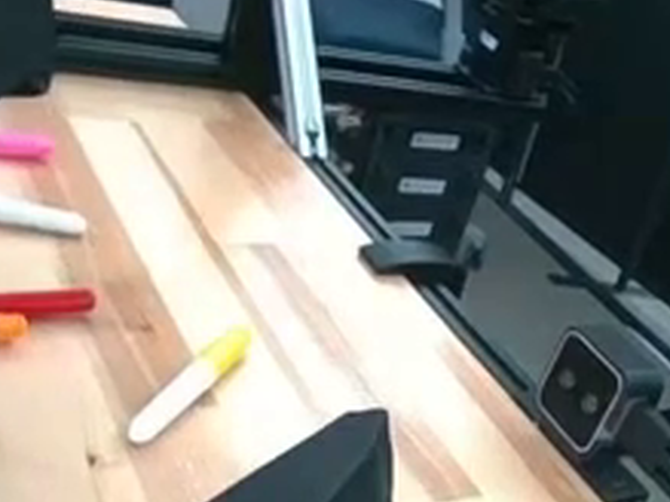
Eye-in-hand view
If you measured straight from pixel (102,448) to pixel (448,81) with a ruler, what would you get?
(A) 57 centimetres
(B) 26 centimetres
Answer: A
For my depth test, please say which of pixel (117,442) and pixel (549,283) is the farther object.
(A) pixel (117,442)
(B) pixel (549,283)
Answer: B
How far are pixel (598,221) and pixel (117,442) from each other?
(A) 744 centimetres
(B) 245 centimetres
(C) 1296 centimetres
(D) 426 centimetres
Answer: B
Compute the depth of pixel (258,142) in camera coordinates.
(A) 533 centimetres
(B) 137 centimetres
(C) 69 centimetres
(D) 270 centimetres
Answer: C
Need depth of pixel (102,448) from the camera.
(A) 38 centimetres
(B) 24 centimetres
Answer: A
